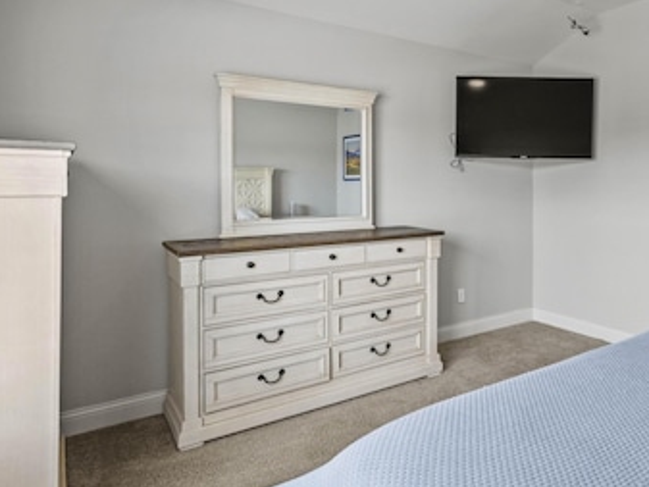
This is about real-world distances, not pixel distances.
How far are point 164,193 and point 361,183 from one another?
1.23m

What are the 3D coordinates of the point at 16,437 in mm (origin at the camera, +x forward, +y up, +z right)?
(1894, -590, -919)

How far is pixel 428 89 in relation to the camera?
366 cm

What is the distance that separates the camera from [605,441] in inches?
38.0

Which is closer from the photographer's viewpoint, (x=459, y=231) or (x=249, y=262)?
(x=249, y=262)

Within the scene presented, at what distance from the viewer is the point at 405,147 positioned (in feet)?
11.9

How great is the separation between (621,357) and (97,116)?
2.69 m

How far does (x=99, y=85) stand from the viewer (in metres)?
2.81

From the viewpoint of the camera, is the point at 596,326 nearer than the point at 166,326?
No

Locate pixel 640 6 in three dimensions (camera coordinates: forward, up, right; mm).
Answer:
(3087, 1764, 2338)

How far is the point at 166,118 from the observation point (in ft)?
9.68

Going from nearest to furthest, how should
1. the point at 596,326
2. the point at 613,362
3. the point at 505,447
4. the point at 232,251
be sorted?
the point at 505,447 → the point at 613,362 → the point at 232,251 → the point at 596,326

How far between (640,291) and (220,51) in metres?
3.33

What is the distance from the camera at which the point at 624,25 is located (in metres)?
3.22

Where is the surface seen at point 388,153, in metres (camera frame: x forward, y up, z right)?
(3.58, 0.68, 0.49)

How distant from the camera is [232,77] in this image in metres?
3.00

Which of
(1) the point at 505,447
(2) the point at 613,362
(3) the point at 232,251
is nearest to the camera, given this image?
(1) the point at 505,447

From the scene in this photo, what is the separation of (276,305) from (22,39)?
177 cm

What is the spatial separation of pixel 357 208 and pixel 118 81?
5.19ft

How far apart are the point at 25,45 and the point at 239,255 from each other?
142cm

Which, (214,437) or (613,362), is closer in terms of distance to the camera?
(613,362)

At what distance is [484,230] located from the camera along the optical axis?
398 cm

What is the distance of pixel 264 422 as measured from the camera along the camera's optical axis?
113 inches
